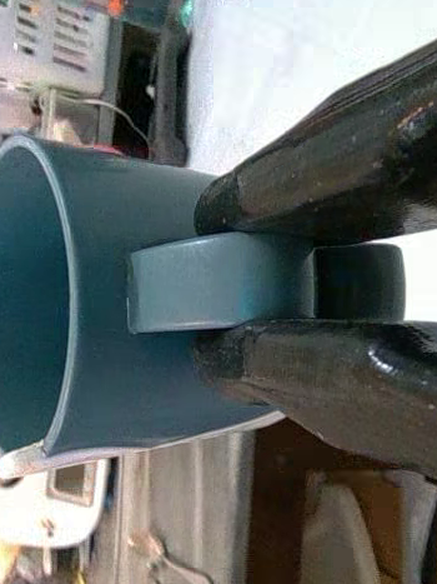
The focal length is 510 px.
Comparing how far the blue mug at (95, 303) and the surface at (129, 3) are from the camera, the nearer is the blue mug at (95, 303).
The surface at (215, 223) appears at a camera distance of 8.3 cm.
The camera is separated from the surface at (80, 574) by 90.9 cm.
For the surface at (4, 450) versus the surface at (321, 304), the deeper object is the surface at (4, 450).
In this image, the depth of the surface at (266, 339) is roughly 7.0 cm.
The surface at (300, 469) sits 46.5 cm from the camera.
